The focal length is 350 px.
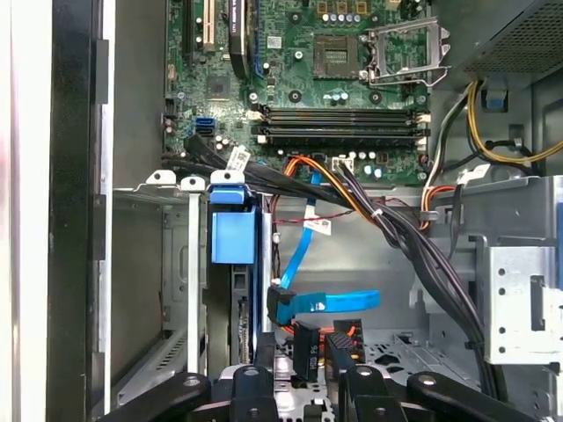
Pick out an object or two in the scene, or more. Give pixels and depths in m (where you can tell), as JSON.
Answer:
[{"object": "blue flat wire", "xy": [331, 301]}, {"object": "disk", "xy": [233, 238], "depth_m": 0.181}]

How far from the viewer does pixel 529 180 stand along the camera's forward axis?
19.6cm

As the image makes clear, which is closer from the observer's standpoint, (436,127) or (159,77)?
(159,77)

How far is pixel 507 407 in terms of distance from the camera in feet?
0.305

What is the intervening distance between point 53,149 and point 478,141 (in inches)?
12.17

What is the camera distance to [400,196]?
334 mm

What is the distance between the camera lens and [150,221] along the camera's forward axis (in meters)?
0.299

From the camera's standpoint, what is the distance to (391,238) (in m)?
0.269

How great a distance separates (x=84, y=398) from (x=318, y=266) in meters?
0.224

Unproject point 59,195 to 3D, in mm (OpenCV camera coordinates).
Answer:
(-104, -9, 163)

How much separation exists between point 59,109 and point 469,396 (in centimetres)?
19.9

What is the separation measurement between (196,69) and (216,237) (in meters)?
0.211

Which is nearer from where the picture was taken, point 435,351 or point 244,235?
point 244,235

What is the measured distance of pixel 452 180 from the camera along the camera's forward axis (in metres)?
0.336

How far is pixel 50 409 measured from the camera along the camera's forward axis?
0.160 m

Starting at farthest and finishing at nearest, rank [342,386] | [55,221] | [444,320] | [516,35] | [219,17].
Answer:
[219,17]
[444,320]
[516,35]
[55,221]
[342,386]

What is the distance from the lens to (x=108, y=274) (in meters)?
0.171

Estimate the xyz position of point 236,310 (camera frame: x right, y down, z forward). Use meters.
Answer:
(-0.023, 0.051, 0.185)
